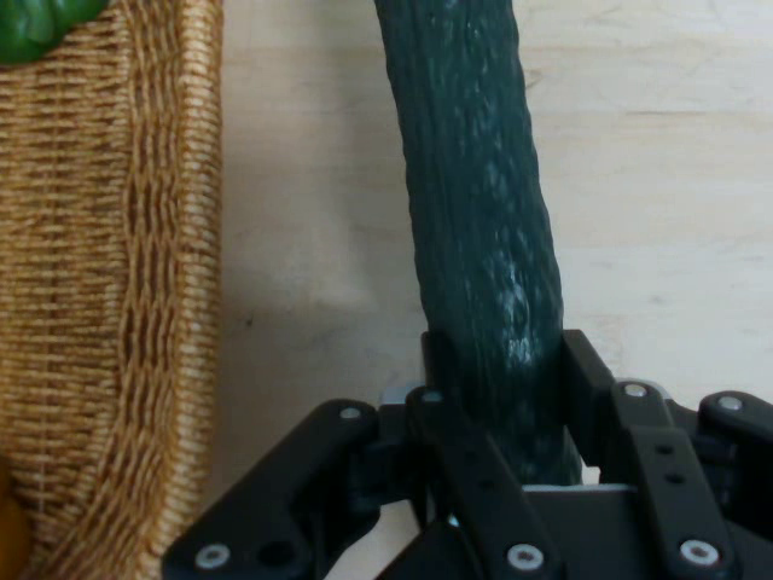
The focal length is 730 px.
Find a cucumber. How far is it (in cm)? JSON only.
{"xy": [487, 266], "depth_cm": 17.9}
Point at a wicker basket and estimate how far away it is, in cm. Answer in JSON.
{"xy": [111, 121], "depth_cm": 25.6}
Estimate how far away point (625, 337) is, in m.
0.259
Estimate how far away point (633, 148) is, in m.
0.267
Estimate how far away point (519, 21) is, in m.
0.272
